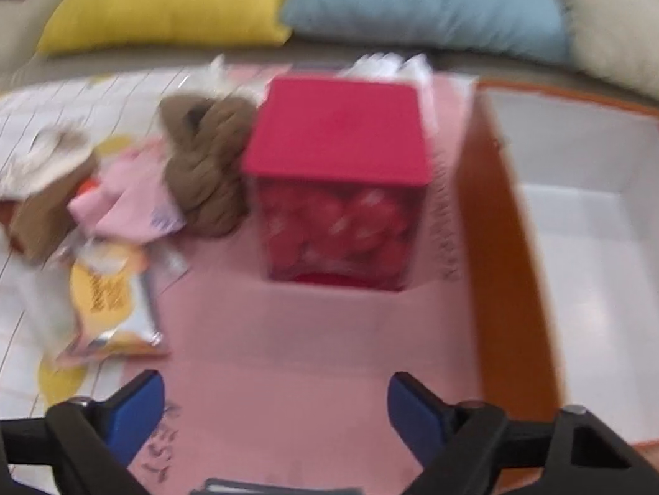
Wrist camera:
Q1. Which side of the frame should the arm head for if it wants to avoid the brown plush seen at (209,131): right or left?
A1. right

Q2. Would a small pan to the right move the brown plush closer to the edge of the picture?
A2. yes

